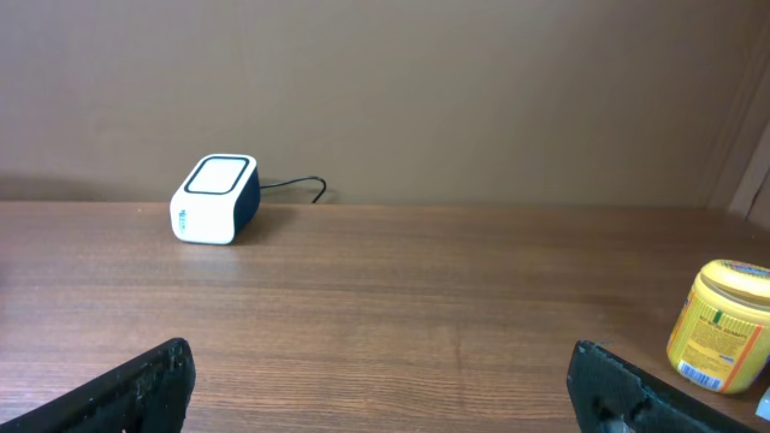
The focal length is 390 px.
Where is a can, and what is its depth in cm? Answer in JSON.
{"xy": [717, 350], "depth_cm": 29.8}
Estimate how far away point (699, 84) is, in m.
0.555
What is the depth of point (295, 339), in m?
0.361
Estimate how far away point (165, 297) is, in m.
0.417
